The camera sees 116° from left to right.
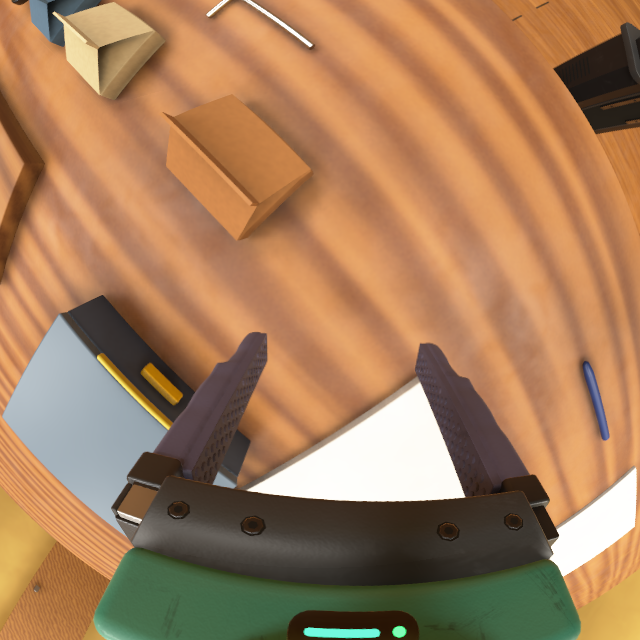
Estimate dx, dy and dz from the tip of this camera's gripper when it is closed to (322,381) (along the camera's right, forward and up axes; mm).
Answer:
(-10, 90, -34)

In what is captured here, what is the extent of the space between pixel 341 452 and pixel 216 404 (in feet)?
0.650

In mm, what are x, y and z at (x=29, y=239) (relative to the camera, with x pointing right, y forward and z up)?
(-313, 229, 87)

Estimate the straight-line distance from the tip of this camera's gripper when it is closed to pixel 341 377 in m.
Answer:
0.093

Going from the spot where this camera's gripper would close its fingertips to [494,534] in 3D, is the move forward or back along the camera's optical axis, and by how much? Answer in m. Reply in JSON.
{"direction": "back", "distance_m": 0.122}

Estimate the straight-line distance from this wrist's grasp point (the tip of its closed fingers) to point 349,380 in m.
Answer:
0.095

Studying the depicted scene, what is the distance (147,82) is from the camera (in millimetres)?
178

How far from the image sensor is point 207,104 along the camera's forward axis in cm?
15.5

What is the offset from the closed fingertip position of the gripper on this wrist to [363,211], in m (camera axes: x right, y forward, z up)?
(0.018, 0.042, 0.093)

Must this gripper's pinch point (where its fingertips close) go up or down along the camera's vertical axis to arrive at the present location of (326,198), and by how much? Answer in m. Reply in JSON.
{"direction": "up", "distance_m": 0.101}

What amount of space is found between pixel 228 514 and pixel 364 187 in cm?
20.5

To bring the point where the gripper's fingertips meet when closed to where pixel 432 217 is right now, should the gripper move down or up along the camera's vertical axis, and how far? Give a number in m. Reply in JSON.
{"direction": "up", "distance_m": 0.090}

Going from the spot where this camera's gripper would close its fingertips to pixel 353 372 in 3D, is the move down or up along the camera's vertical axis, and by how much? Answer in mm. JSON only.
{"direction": "down", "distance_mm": 25}

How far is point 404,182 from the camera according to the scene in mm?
200

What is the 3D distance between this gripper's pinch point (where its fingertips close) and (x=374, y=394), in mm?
108

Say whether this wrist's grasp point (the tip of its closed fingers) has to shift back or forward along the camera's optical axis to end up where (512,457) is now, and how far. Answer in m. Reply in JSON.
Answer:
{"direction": "back", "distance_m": 0.090}

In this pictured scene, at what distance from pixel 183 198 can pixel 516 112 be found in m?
0.265

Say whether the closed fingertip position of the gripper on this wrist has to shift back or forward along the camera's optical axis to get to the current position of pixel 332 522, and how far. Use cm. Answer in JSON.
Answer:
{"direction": "back", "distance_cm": 11.6}

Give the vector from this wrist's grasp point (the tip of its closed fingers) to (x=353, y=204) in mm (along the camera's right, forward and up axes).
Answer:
(11, 41, 97)

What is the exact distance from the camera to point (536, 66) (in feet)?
0.498
